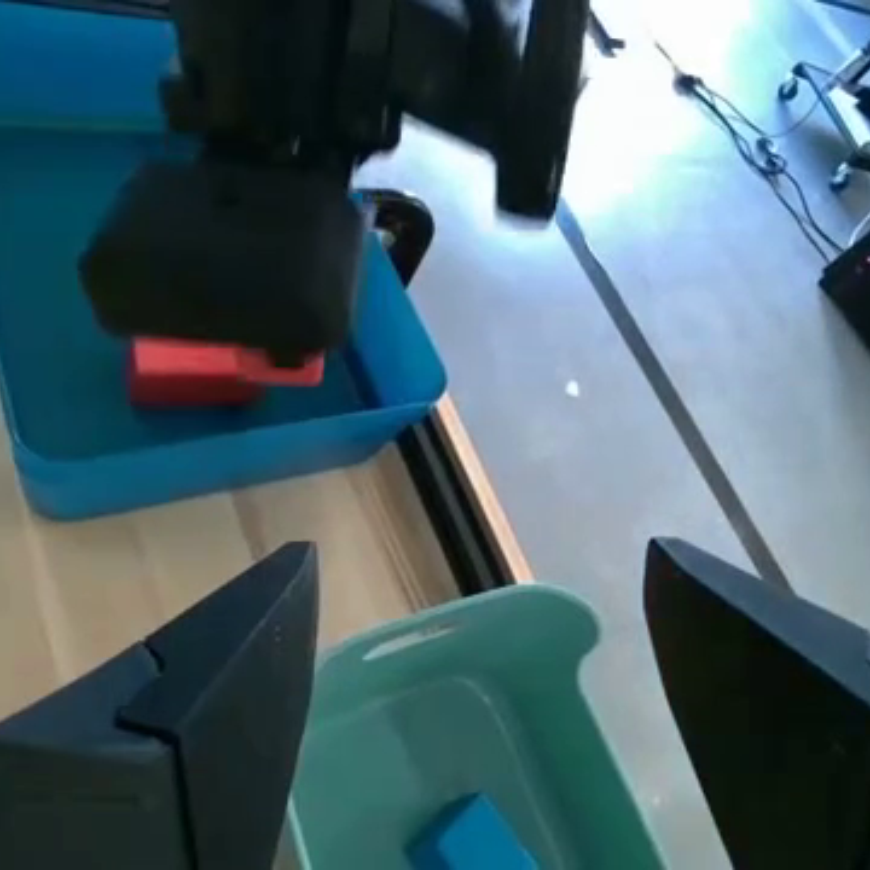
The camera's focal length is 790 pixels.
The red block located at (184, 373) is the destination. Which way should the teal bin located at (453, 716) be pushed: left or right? left
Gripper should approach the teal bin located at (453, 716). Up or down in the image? down
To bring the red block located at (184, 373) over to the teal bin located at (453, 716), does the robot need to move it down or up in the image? down
